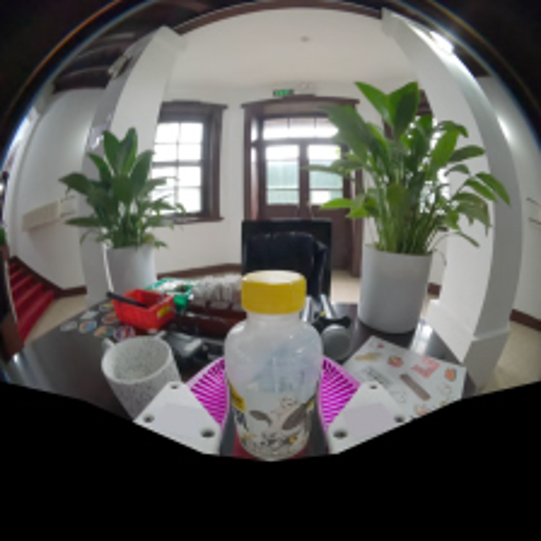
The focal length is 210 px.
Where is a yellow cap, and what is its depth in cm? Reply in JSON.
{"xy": [264, 291], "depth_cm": 9.6}
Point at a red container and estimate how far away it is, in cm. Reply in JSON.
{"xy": [160, 307], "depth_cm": 38.8}
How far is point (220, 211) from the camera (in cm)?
335.3
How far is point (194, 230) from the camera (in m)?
3.168
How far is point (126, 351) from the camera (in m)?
0.204
